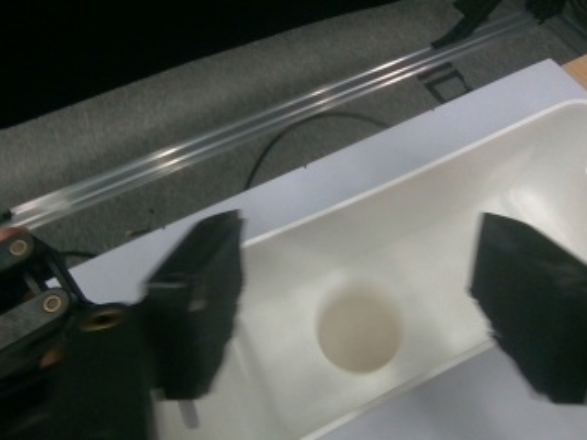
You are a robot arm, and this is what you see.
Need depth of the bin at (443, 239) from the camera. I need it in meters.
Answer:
0.292 m
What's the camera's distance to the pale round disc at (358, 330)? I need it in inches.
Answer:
10.7 in
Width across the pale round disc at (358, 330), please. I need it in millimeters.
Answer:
56 mm
